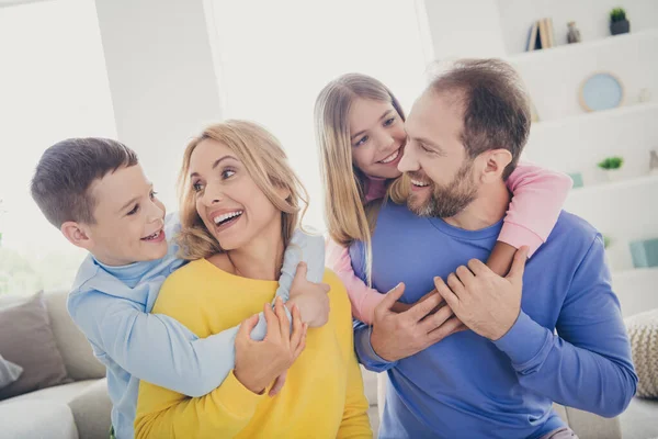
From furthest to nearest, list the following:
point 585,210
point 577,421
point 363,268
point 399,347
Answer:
point 585,210, point 577,421, point 363,268, point 399,347

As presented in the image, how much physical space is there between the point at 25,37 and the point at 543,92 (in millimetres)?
4182

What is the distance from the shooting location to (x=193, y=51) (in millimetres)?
4145

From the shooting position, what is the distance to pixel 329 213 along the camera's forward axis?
60.3 inches

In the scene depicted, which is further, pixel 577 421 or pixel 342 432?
pixel 577 421

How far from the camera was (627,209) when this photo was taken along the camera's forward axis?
4.05 m

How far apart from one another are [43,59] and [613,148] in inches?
181

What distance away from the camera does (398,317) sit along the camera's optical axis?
4.17 ft

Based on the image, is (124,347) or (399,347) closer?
(124,347)

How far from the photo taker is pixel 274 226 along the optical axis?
1396 millimetres

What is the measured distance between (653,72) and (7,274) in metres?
5.19

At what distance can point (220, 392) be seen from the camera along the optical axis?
41.6 inches

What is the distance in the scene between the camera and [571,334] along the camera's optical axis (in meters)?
1.31

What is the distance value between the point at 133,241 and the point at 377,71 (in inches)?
137

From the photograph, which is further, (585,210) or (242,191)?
(585,210)

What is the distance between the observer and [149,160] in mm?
4113

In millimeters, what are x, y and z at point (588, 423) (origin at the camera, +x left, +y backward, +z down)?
(-866, -1843, 679)

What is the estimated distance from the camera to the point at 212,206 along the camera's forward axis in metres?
1.26

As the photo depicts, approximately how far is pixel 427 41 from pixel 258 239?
3396mm

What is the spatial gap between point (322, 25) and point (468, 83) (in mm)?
3355

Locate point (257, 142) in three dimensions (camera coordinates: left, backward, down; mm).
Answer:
(174, -1335, -187)

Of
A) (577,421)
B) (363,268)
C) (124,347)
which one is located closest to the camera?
(124,347)

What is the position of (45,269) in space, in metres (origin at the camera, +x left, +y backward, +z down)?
(2.29, -4.45, 0.40)
